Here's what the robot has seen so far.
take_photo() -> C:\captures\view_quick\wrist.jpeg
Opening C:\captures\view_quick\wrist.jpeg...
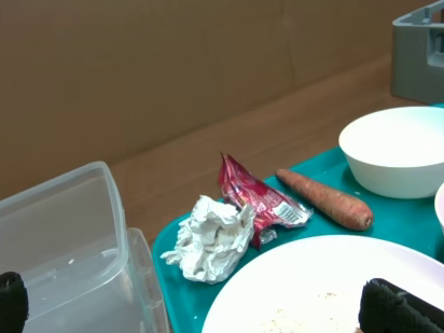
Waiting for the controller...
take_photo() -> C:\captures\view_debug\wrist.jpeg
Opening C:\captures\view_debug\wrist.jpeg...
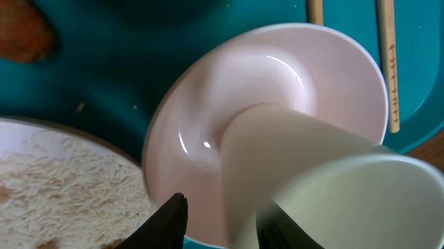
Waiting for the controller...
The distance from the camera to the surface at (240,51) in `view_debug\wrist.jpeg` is 0.114 m.
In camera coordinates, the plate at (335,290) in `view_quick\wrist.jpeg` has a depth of 0.269 m.
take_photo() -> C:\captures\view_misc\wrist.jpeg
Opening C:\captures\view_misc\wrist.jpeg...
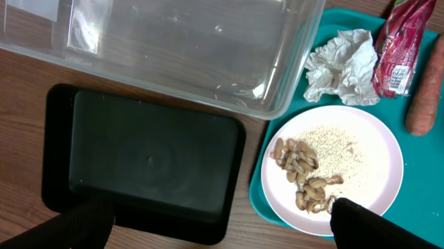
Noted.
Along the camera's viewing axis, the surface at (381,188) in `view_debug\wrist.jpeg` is 0.087 m out.
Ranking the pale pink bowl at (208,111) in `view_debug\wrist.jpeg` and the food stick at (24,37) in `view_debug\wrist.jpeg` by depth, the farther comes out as the pale pink bowl.
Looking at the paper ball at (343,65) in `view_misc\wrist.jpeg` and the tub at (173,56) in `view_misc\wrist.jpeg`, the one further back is the tub.
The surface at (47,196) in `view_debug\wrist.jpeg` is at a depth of 0.127 m.
